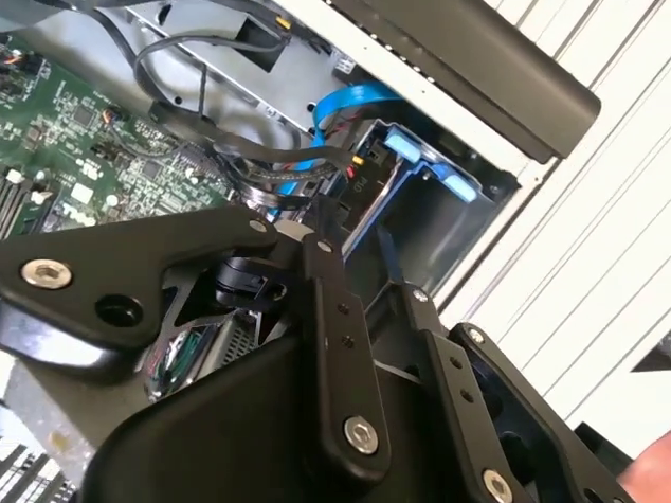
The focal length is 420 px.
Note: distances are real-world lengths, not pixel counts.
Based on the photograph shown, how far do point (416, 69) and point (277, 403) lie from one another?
14.0cm

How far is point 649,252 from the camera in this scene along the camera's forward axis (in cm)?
36.2

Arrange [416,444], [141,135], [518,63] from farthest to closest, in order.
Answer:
[141,135], [518,63], [416,444]

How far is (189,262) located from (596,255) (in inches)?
14.80

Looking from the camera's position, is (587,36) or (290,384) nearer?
(290,384)

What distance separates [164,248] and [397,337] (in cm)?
6.3

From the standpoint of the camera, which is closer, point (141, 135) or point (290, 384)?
point (290, 384)

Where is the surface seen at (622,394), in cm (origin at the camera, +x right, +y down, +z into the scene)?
(36.3, 18.1, 52.7)

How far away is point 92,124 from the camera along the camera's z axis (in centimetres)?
30.5

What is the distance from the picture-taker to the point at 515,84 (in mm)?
167

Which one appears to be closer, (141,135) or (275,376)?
(275,376)

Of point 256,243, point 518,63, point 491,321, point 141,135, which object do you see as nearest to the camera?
point 256,243

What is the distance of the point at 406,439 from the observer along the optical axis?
0.253ft

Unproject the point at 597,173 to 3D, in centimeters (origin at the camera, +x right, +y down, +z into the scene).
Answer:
(21.5, -6.4, 34.1)

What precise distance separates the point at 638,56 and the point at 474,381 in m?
0.346

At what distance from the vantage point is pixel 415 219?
0.280m

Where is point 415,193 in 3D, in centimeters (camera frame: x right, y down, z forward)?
(5.8, -4.2, 30.6)

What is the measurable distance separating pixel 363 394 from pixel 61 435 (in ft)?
0.156

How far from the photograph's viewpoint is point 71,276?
2.71 inches

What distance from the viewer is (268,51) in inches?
8.55

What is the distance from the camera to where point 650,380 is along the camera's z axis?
518 mm

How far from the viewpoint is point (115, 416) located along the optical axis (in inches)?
2.51

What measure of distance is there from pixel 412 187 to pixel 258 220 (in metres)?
0.220
